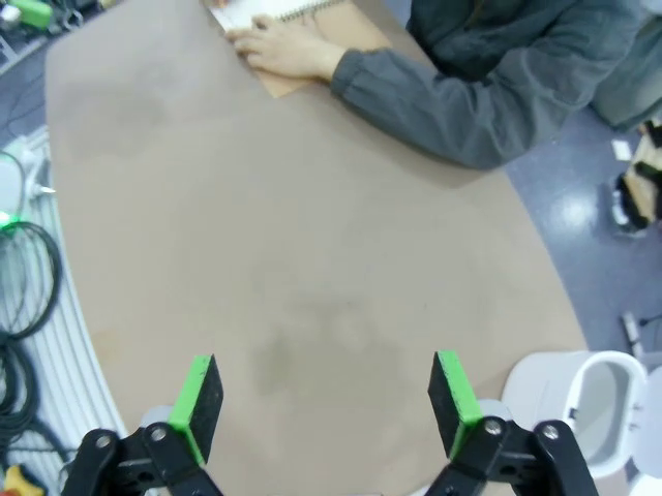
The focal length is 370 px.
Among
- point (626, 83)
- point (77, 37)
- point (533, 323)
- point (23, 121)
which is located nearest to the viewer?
point (533, 323)

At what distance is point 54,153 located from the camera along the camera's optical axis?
1.483 ft

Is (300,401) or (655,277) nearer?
(300,401)

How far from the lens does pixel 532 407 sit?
0.333 meters

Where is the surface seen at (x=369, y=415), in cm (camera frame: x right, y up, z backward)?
(4.5, -18.2, -40.3)

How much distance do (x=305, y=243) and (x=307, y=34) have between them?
0.964 ft

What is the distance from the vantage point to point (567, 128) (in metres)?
1.540

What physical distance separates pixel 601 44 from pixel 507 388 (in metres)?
0.436

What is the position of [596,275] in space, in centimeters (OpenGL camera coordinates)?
(119.0, -8.1, -138.8)

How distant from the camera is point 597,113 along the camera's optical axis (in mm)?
1571

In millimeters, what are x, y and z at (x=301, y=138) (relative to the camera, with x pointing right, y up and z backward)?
(-38, 153, -469)

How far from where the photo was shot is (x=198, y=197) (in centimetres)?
44.7

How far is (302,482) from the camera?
38.2 cm

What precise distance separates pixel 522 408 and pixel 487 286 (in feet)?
0.518

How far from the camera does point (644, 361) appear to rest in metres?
1.251

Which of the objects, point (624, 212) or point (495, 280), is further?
point (624, 212)

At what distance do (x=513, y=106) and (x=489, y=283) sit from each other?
0.724 ft

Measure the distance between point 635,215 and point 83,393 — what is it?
2.036m

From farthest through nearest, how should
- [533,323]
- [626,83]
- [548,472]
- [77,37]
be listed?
[626,83], [77,37], [533,323], [548,472]

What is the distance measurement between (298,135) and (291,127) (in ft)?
0.053

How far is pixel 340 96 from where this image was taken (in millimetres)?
485

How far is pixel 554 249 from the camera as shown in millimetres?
1399

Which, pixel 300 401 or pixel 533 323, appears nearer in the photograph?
pixel 300 401
